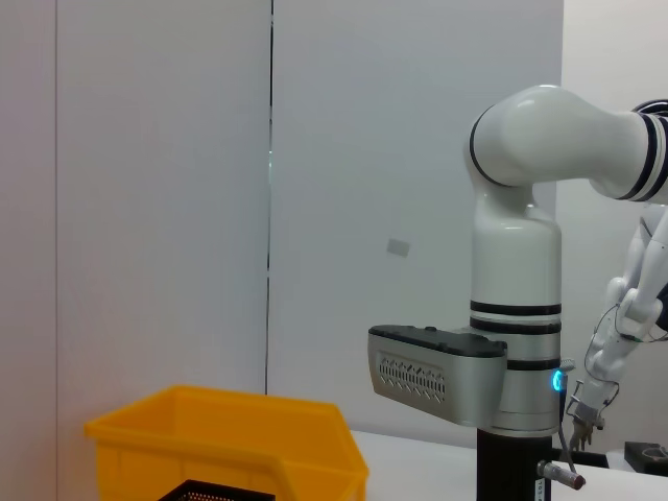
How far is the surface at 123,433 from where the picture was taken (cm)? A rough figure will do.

It's 53 cm away.

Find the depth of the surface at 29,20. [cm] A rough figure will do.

Approximately 54 cm.

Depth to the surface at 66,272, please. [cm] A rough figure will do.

Looks like 59 cm.

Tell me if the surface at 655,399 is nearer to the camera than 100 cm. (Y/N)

N

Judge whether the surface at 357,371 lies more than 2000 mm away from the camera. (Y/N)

N

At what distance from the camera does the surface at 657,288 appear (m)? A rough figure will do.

1.83 m.

